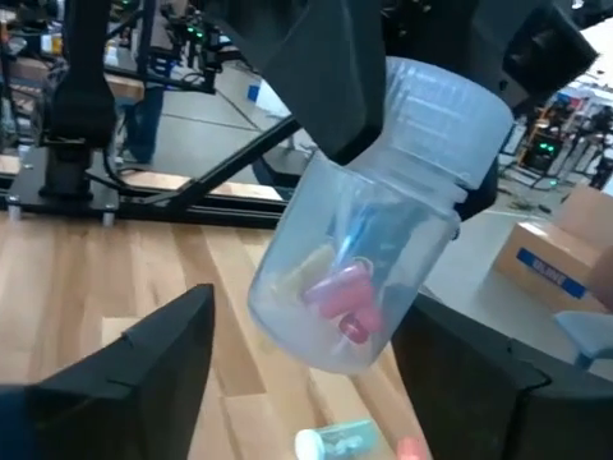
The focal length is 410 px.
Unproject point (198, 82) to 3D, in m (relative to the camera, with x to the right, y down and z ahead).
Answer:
(-0.435, -0.592, 1.632)

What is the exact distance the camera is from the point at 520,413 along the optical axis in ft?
0.207

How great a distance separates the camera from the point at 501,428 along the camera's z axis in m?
0.067

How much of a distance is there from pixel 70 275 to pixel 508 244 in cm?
341.0

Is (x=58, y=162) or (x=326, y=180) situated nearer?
(x=326, y=180)

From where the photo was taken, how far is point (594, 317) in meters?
0.876

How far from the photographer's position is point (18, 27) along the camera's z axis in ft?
4.348

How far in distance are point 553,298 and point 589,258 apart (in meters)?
0.348

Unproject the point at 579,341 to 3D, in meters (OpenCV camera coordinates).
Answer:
(0.490, 0.202, 0.784)

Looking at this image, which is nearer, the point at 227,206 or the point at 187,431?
the point at 187,431

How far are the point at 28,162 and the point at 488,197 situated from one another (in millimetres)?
631

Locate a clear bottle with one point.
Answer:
(372, 230)

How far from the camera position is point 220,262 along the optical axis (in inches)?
20.74

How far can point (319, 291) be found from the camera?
8.8 cm

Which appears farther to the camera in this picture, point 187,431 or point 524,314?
point 524,314

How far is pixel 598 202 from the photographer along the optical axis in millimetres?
3228

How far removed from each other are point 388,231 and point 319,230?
0.014 metres

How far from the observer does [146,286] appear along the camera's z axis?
43.7 cm
